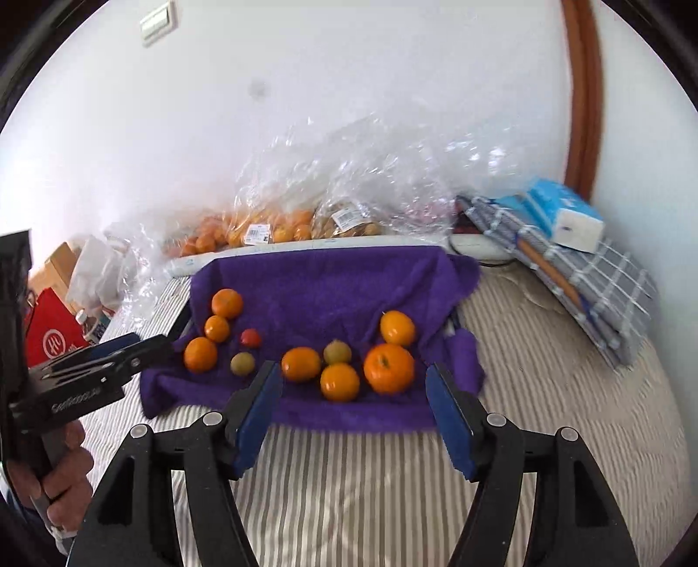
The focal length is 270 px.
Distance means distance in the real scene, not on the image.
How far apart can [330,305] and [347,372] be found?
104mm

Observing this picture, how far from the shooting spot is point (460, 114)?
35.8cm

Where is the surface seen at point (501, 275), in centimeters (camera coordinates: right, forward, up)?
(19.5, 31.8, 2.8)

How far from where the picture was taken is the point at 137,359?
12.6cm

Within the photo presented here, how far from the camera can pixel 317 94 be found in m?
0.35

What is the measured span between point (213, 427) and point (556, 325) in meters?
0.33

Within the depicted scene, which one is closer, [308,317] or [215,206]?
[308,317]

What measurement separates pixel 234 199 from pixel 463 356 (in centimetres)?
47.4

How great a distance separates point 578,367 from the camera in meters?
0.20

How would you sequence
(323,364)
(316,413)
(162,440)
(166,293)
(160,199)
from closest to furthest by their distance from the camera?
(162,440)
(316,413)
(323,364)
(166,293)
(160,199)

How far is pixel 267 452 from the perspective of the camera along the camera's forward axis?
200mm

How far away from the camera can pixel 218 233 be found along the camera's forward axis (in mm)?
454

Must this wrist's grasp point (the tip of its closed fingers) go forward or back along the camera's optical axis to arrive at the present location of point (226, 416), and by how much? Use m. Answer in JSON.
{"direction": "back", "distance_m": 0.054}

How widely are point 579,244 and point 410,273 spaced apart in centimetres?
25.9

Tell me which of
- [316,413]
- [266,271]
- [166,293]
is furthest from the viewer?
[166,293]

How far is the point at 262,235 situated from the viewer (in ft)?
1.37

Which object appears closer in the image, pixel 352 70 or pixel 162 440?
pixel 162 440

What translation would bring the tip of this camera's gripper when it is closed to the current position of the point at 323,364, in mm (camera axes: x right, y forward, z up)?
(-30, 121, -28)

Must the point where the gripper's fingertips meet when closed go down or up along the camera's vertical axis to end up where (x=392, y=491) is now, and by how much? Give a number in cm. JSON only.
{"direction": "down", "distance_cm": 11.4}

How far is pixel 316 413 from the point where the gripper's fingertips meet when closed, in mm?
91

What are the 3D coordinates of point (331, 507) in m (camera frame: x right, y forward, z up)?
(-0.018, 0.162, -0.164)

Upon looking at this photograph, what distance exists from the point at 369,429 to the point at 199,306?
262 mm

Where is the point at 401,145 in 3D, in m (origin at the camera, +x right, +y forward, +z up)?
(0.067, 0.332, 0.213)

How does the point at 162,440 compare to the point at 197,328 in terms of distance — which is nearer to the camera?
the point at 162,440

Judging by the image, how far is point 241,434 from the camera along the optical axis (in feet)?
0.23

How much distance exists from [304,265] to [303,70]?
33.1cm

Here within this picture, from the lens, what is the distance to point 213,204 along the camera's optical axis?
18.59 inches
